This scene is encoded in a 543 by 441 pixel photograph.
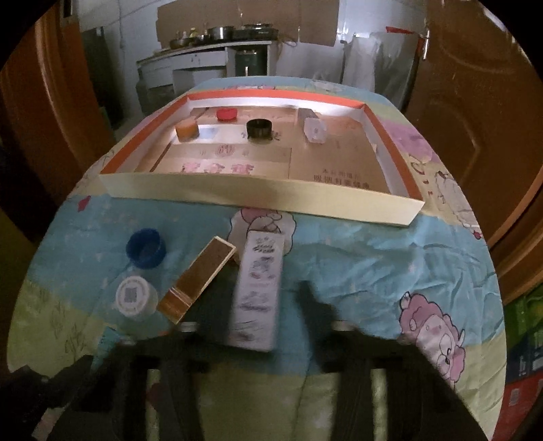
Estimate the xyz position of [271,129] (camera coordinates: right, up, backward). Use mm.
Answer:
(4, 120, -225)

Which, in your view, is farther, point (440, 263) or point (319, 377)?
point (440, 263)

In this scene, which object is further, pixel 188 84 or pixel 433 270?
pixel 188 84

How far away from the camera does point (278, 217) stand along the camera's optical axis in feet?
0.514

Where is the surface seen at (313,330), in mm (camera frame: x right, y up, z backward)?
(26, -57, -109)

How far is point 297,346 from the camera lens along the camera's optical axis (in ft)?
0.342

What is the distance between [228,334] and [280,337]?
0.029 metres

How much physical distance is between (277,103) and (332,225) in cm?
23.9

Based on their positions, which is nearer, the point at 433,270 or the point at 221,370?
the point at 221,370

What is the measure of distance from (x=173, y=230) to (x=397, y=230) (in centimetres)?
18.0

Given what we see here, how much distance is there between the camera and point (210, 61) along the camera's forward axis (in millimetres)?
1164

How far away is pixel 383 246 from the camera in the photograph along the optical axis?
14.1 cm

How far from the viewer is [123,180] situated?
0.502 ft

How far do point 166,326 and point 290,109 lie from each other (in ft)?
1.057

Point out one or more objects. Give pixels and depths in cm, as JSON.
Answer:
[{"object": "orange cap", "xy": [187, 131], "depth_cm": 22.6}, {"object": "black cap", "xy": [260, 129], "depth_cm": 21.4}, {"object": "white patterned box", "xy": [258, 292], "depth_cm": 11.5}, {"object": "gold box", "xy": [199, 278], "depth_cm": 11.4}, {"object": "red cap", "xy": [226, 114], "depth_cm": 25.2}]

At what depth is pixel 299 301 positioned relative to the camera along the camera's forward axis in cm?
12.1

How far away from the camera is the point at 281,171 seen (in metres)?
0.190

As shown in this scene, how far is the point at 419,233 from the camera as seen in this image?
0.486 feet
